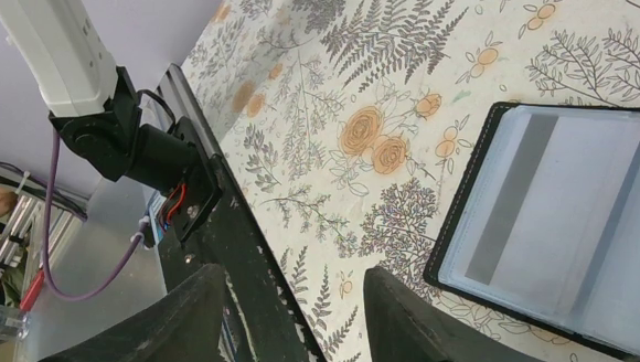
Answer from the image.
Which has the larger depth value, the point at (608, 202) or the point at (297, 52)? the point at (297, 52)
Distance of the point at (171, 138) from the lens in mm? 518 mm
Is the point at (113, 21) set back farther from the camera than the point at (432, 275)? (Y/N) Y
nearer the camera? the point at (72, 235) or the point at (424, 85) the point at (424, 85)
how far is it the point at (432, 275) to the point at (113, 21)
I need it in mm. 666 mm
